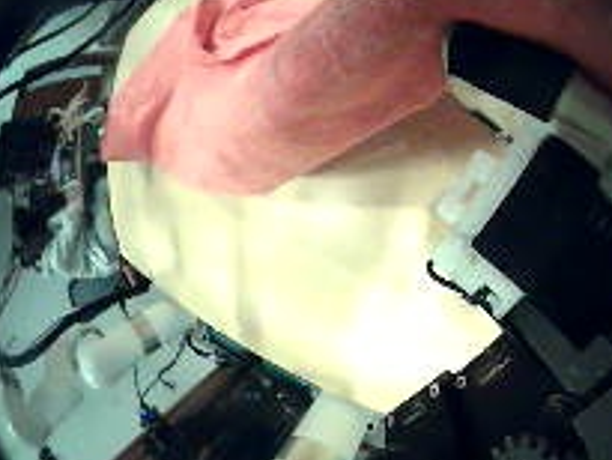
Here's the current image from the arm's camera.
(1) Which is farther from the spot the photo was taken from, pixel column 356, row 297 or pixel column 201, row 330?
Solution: pixel column 201, row 330
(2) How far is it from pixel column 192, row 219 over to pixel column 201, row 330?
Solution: 13.8 inches
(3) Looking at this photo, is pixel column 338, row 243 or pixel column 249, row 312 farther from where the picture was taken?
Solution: pixel column 249, row 312
